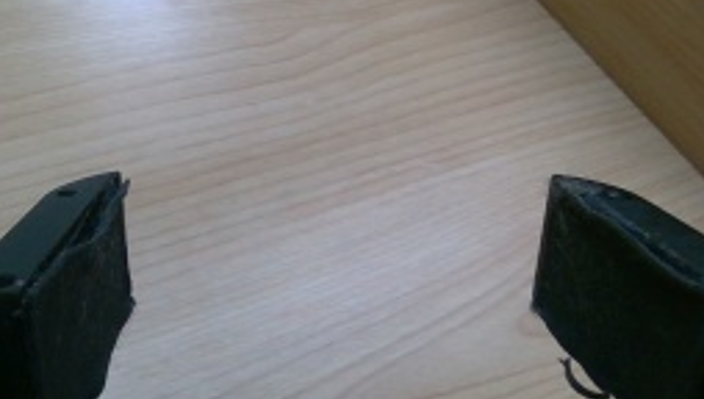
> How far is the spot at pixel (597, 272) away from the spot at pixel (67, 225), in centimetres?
7.4 centimetres
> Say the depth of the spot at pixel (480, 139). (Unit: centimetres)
21.6 centimetres
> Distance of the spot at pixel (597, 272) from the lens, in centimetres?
9.0 centimetres
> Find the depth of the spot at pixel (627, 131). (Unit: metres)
0.237 metres
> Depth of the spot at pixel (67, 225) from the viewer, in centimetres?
7.8 centimetres
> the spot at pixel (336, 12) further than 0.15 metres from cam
Yes
